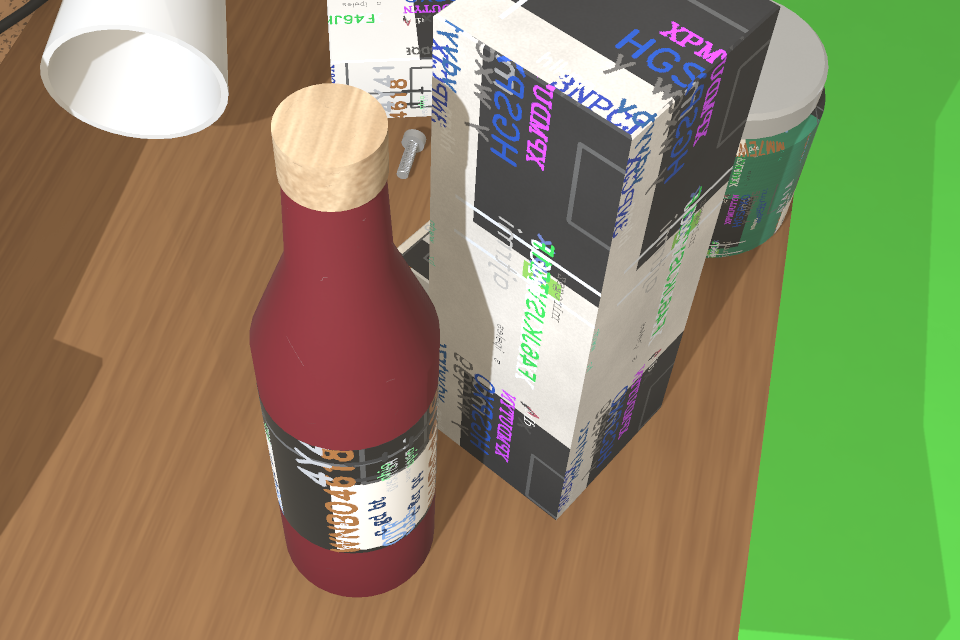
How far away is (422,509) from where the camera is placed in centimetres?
47.0

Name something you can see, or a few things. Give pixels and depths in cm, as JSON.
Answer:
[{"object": "box", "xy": [575, 216], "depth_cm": 38.1}]

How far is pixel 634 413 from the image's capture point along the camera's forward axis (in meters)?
0.524

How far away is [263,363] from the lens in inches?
15.46

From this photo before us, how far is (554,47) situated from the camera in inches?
14.18

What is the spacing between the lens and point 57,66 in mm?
539

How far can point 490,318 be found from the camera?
455 millimetres

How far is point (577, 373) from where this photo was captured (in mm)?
438

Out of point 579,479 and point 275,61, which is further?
point 275,61

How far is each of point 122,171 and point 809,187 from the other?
3.762ft

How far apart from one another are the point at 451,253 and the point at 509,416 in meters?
0.080

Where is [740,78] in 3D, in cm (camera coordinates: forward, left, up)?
(38.4, -7.8, 7.2)

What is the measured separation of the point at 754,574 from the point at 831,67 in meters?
0.766

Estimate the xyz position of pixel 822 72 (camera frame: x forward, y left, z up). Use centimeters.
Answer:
(54.7, -14.6, 10.5)

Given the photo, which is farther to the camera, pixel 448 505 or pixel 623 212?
pixel 448 505

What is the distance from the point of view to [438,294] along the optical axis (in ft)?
1.542

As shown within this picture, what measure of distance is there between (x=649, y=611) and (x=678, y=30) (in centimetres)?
23.9

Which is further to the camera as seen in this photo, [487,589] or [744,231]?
[744,231]
